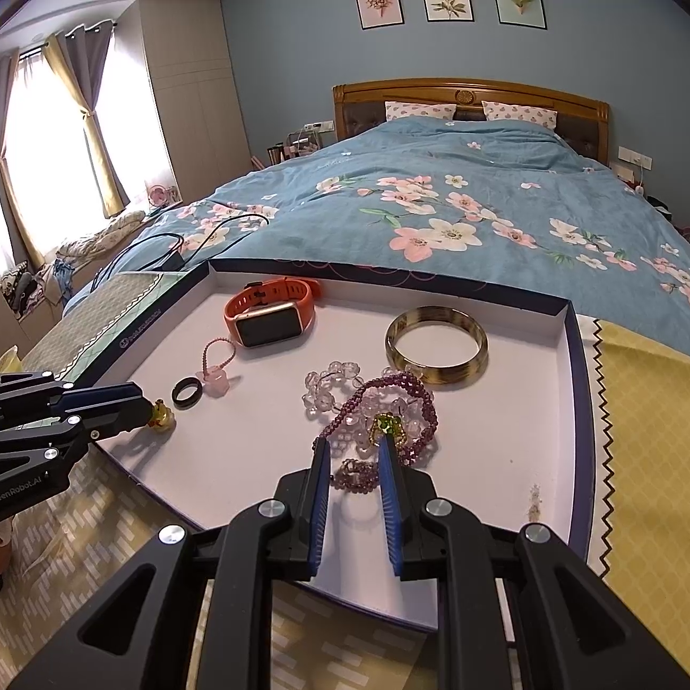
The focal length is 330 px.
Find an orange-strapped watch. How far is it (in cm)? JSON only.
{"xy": [275, 310], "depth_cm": 20.3}
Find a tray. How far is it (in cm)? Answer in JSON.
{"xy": [514, 437], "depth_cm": 14.7}
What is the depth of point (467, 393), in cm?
17.0
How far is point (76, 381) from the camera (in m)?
0.173
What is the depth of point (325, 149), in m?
1.365
